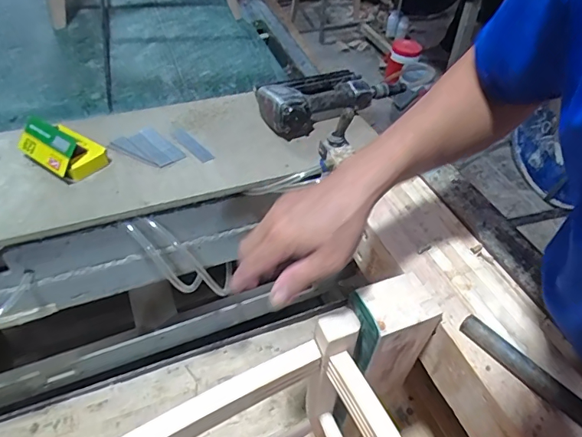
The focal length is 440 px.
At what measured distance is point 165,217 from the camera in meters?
0.652

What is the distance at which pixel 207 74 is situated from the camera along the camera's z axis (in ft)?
3.537

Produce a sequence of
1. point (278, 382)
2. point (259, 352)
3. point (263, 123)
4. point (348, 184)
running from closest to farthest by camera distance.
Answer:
point (348, 184)
point (278, 382)
point (263, 123)
point (259, 352)

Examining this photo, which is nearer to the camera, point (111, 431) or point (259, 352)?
point (111, 431)

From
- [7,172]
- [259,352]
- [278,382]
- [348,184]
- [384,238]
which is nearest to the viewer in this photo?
[348,184]

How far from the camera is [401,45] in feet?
6.794

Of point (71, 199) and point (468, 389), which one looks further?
point (71, 199)

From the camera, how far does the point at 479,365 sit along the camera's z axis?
0.464 m

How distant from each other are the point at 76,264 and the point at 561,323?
0.617 metres

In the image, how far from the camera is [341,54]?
8.857 feet

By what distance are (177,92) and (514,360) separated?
2.903ft

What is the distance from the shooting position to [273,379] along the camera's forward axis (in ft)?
1.535

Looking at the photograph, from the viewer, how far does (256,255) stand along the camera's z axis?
43.3cm

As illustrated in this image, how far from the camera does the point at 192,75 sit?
107.9 centimetres

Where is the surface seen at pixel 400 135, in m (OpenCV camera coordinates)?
(0.106, -0.081, 0.430)

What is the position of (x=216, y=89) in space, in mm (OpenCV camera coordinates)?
(-176, -305, 1051)

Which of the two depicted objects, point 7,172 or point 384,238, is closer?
point 384,238

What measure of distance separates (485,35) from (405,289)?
0.269 m

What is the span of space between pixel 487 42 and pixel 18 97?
92.9 centimetres

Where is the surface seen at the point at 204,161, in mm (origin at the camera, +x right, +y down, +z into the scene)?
(-138, -91, 709)

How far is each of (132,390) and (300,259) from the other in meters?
0.617

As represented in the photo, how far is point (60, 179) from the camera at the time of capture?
2.111 ft

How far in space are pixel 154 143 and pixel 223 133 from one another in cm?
11.8
